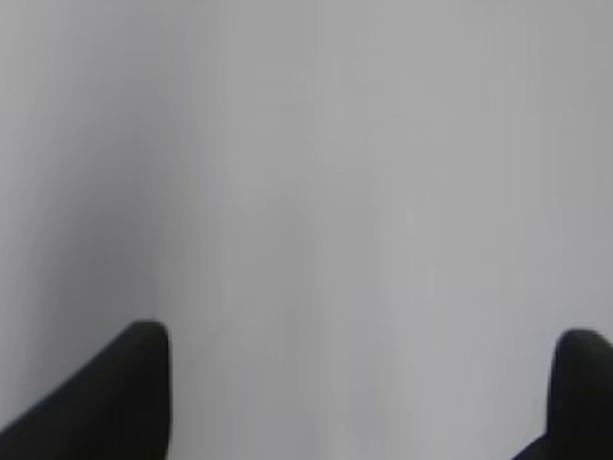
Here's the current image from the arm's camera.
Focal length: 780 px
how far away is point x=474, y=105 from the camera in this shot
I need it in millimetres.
Roughly 394 mm.

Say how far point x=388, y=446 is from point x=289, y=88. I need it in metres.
Roughly 0.177 m.

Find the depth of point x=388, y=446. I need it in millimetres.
Roughly 347 mm.

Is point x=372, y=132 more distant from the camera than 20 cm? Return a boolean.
True

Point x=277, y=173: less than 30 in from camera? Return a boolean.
True

